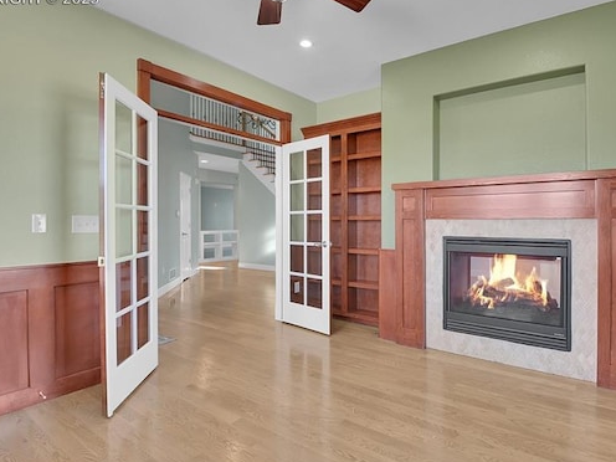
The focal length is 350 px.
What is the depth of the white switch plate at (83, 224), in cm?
256.4
